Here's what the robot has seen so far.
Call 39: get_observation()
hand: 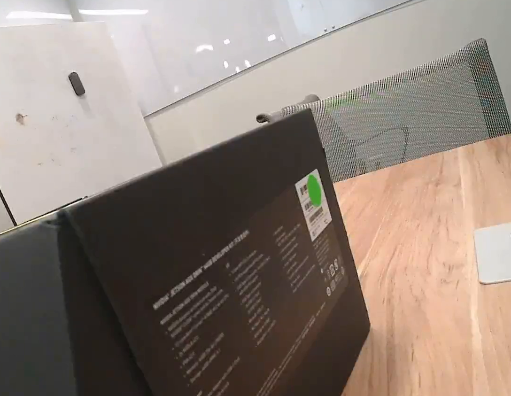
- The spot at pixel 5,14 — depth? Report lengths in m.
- Approx. 2.516m.
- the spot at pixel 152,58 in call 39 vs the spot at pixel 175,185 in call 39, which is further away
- The spot at pixel 152,58 in call 39.
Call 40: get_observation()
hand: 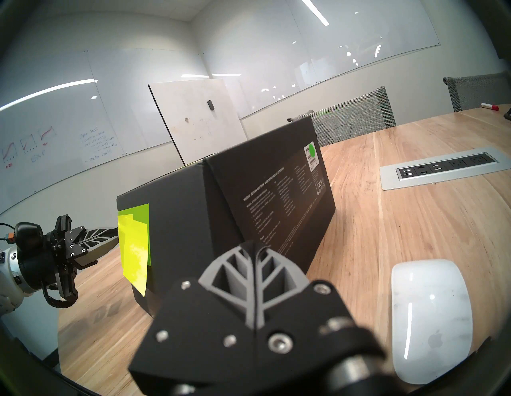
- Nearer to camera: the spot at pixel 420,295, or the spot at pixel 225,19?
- The spot at pixel 420,295.
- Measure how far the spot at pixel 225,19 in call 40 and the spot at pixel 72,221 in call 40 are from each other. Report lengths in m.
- Approx. 3.127m.
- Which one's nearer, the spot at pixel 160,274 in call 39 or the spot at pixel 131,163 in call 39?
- The spot at pixel 160,274 in call 39.
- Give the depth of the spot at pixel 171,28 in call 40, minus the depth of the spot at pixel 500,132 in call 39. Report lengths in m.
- 1.505m.
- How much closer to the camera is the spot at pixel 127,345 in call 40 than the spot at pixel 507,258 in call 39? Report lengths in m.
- 0.170m.
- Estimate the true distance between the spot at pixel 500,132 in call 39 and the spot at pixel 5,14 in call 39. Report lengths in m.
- Approx. 2.642m.
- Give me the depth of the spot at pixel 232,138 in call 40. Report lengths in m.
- Approx. 2.731m.
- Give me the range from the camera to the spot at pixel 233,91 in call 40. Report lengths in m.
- Approx. 2.872m.
